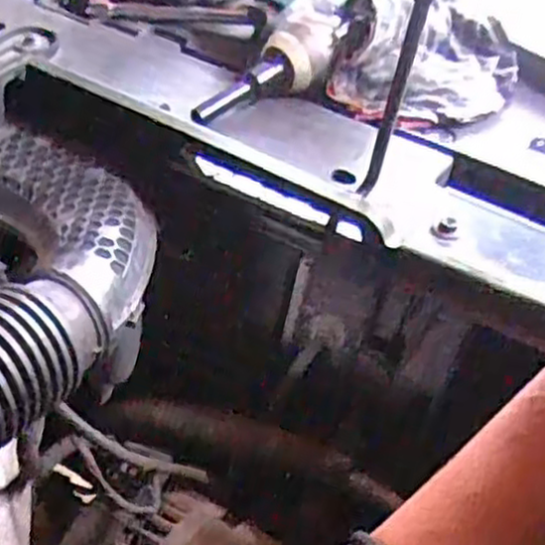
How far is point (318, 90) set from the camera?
0.59 m

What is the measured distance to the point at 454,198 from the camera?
0.52 m

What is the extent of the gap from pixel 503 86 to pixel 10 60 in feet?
1.21

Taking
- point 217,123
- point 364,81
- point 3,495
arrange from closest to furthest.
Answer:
point 3,495 < point 217,123 < point 364,81

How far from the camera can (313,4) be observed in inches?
22.86

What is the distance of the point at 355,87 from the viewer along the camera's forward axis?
0.60 meters

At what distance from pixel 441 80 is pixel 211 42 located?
18.3 cm

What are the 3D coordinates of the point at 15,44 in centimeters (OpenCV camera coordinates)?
(-19.4, -17.1, 58.6)

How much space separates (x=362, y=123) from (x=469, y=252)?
143 millimetres

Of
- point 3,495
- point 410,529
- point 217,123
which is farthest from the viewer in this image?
point 217,123

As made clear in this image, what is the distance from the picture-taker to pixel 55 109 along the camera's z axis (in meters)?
0.56

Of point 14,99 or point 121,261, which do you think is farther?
point 14,99

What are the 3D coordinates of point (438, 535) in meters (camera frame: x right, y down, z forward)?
(0.078, 0.125, 0.366)

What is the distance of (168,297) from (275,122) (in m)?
0.15

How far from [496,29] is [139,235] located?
1.104 ft

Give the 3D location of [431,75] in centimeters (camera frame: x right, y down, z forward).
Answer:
(11.5, -14.3, 61.9)

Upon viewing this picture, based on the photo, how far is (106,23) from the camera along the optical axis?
0.65 meters

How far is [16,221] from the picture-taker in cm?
52.9

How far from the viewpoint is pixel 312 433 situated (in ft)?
2.00

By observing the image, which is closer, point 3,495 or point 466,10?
point 3,495

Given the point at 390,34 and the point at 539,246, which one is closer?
the point at 539,246

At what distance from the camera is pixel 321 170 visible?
1.743 feet

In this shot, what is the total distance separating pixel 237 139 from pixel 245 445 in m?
0.24
